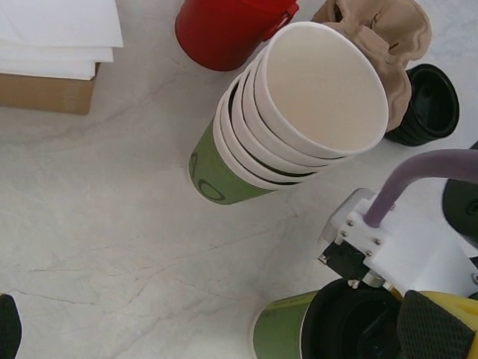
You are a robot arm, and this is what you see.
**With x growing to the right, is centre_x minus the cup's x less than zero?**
Yes.

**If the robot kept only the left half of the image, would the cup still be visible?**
No.

